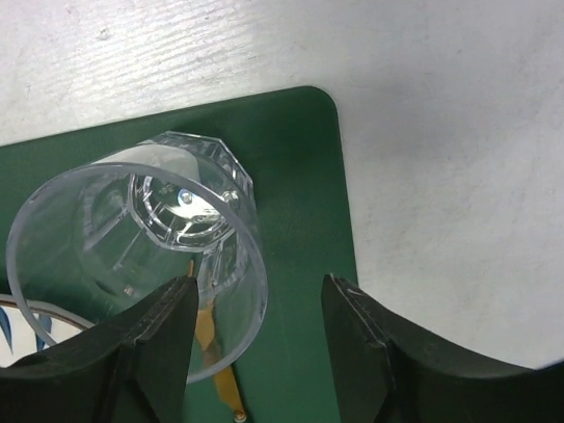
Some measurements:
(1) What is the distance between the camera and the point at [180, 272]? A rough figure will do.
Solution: 9 in
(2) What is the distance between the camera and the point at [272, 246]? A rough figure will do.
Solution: 9 in
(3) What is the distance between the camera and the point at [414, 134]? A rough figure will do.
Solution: 8 in
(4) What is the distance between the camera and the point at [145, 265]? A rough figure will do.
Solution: 9 in
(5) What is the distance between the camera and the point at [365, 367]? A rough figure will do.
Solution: 3 in
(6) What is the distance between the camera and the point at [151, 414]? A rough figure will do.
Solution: 3 in
